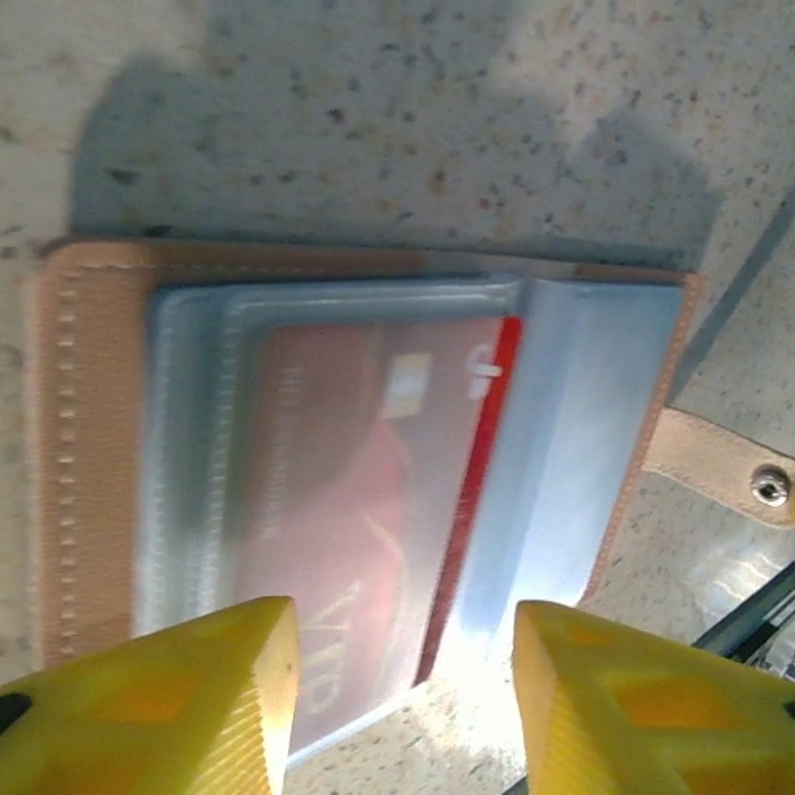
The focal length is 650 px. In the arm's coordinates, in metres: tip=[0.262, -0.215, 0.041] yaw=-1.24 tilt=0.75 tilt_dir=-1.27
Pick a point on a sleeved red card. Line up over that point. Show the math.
Sleeved red card: at (365, 479)
Spot straight below the gripper: (324, 563)
Error right in the image ≈ 0.009 m
Error up in the image ≈ 0.013 m
Image right, in the arm's axes = (cos(yaw), sin(yaw)) = (cos(-1.24), sin(-1.24)) = (0.325, -0.946)
Image up, in the arm's axes = (-sin(yaw), cos(yaw)) = (0.946, 0.325)
Move = error right · image right + error up · image up = 0.009 · (0.325, -0.946) + 0.013 · (0.946, 0.325) = (0.015, -0.004) m
Goal = tip + move = (0.262, -0.215) + (0.015, -0.004) = (0.277, -0.219) m
Length of the move = √(0.015² + (-0.004)²) = 0.016 m
Lined up to begin with (within 0.02 m)? 0.016 < 0.02, so yes
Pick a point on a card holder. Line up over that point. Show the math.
Card holder: at (80, 464)
Spot straight below the gripper: (324, 563)
Error right in the image ≈ -0.029 m
Error up in the image ≈ 0.028 m
Image right, in the arm's axes = (cos(yaw), sin(yaw)) = (cos(-1.24), sin(-1.24)) = (0.325, -0.946)
Image up, in the arm's axes = (-sin(yaw), cos(yaw)) = (0.946, 0.325)
Move = error right · image right + error up · image up = -0.029 · (0.325, -0.946) + 0.028 · (0.946, 0.325) = (0.017, 0.037) m
Goal = tip + move = (0.262, -0.215) + (0.017, 0.037) = (0.279, -0.178) m
Length of the move = √(0.017² + 0.037²) = 0.041 m
Lined up to begin with (within 0.02 m)? 0.041 ≥ 0.02, so no
